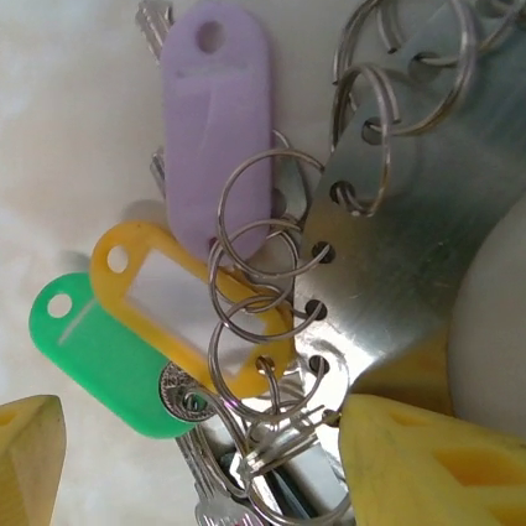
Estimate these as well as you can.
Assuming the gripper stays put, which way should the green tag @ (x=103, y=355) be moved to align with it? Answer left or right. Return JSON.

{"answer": "right"}

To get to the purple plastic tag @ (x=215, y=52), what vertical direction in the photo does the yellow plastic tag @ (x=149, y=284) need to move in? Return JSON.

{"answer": "up"}

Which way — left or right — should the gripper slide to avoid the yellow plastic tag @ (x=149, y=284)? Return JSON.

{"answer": "right"}

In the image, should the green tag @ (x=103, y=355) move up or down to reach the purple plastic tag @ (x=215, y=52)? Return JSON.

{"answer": "up"}

